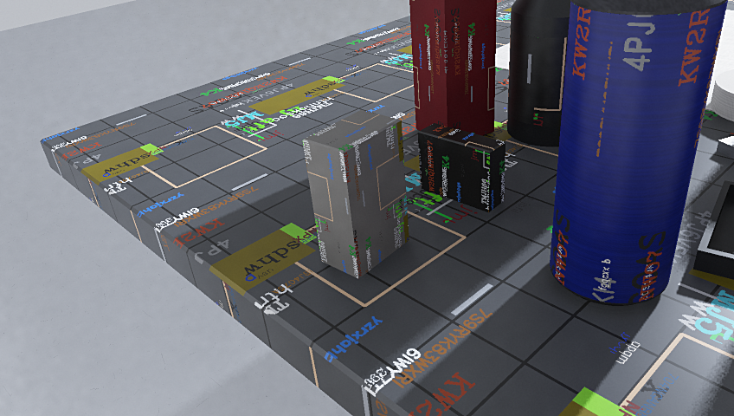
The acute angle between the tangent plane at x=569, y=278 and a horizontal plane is 90 degrees.
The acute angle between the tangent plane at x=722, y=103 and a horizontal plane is 90 degrees.
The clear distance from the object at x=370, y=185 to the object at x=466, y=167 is 2 inches.
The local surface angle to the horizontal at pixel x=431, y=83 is 90 degrees.
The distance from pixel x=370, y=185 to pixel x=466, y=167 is 3 inches.
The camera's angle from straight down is 59 degrees.
